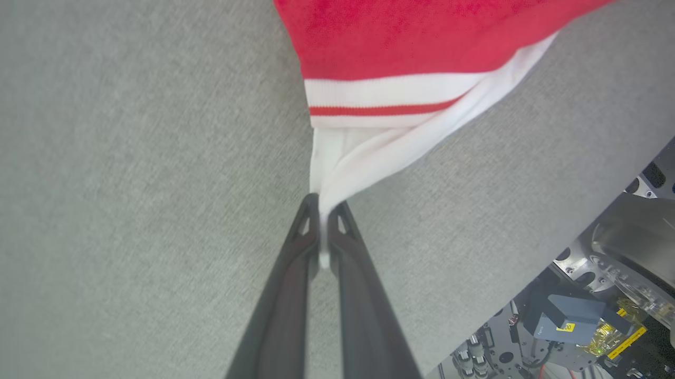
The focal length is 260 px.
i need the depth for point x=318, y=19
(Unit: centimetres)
Its depth is about 12.0 centimetres.
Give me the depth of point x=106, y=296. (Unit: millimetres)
Point x=106, y=296 sits about 181 millimetres away.
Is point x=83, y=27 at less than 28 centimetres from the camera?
yes
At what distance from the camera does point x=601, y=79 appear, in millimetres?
The camera is 144 millimetres from point x=601, y=79.
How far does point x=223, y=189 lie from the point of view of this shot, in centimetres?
Close to 15.6 centimetres.
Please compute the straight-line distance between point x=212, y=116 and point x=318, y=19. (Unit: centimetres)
7.8 centimetres
